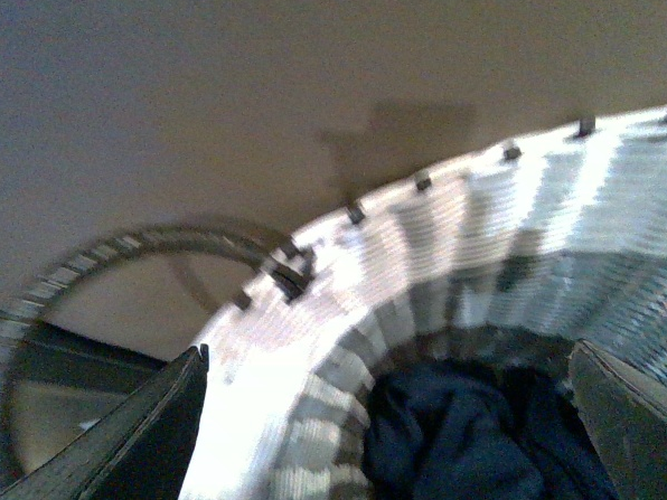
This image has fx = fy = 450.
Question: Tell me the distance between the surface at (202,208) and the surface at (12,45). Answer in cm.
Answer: 9.8 cm

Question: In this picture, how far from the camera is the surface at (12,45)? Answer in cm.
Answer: 13.1 cm

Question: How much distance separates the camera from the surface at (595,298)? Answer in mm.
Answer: 340 mm

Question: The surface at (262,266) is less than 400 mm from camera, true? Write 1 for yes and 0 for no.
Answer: 1

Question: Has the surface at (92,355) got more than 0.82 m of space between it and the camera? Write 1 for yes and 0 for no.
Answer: 0

